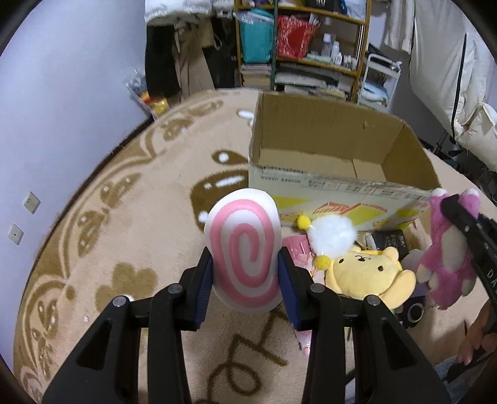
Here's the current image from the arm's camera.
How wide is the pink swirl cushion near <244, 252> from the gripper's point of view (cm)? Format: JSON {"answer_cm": 4.1}
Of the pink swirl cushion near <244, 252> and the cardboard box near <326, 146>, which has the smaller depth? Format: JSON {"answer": "pink swirl cushion"}
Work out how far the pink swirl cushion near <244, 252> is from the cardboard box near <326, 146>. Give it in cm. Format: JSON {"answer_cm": 25.3}
